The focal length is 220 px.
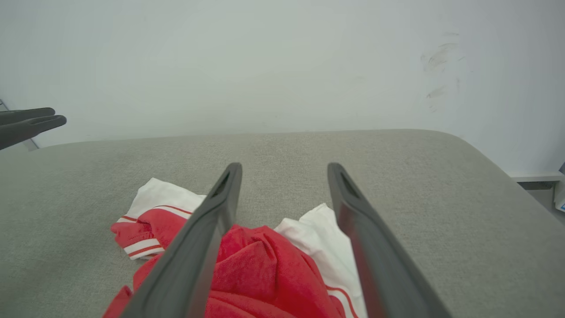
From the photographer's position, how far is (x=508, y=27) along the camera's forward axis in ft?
1.540

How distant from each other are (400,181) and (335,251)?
0.542 ft

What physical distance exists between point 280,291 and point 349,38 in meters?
0.547

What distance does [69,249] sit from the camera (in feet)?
0.834

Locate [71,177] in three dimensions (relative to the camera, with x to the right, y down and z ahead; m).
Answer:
(-0.389, 0.040, 0.385)

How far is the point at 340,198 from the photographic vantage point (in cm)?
8.6

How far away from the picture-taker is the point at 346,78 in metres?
0.567

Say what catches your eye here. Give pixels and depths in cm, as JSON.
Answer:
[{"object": "bunched garment", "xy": [269, 270], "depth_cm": 17.7}]

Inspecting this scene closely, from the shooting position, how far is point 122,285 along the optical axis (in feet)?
0.713

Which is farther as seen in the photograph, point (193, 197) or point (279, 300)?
point (193, 197)

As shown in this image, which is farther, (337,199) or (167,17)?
(167,17)

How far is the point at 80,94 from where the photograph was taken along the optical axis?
656mm

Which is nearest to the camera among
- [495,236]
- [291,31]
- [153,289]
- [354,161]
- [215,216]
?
[153,289]

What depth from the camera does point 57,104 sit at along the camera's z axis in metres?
0.680

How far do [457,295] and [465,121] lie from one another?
59.7 cm

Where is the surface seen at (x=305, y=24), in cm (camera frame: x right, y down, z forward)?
(5.7, -31.2, 50.7)

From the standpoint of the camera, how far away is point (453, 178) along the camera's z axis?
31.4 centimetres

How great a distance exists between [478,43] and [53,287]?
0.881 meters
